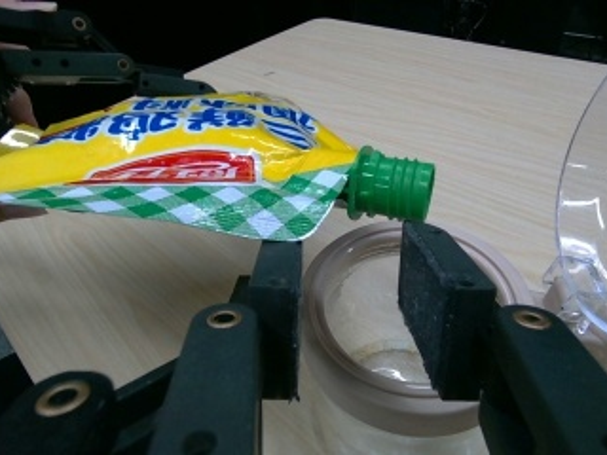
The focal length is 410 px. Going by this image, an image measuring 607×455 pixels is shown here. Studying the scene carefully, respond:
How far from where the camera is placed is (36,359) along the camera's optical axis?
0.253m

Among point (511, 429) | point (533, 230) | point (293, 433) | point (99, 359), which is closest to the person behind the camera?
point (511, 429)

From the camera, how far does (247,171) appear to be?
108 millimetres

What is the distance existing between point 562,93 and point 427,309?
0.446 meters

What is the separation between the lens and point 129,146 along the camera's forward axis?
11.8cm

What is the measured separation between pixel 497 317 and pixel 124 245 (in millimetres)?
304

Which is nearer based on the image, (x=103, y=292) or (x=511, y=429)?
(x=511, y=429)

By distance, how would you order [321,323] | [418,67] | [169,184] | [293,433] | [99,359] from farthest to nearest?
[418,67] → [99,359] → [293,433] → [321,323] → [169,184]

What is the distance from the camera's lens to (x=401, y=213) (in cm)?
10.6

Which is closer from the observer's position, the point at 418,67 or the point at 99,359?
the point at 99,359

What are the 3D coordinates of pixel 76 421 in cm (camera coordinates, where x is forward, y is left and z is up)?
(5.3, 2.9, -2.5)

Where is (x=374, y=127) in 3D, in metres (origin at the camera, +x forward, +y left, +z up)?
(0.408, -0.071, 0.099)

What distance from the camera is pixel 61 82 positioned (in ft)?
0.598

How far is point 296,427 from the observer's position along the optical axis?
204mm

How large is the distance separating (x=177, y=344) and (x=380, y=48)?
485mm

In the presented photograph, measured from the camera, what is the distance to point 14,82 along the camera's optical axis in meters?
0.170

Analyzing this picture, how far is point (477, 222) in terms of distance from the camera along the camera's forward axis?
29.6cm

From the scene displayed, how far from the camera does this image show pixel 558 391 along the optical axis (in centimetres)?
5.3

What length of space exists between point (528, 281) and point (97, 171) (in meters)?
0.246

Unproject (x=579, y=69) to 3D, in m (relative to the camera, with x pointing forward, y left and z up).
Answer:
(0.458, -0.316, 0.181)

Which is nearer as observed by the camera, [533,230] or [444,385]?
[444,385]

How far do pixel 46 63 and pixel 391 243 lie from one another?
159 millimetres

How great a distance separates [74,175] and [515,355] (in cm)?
11.1
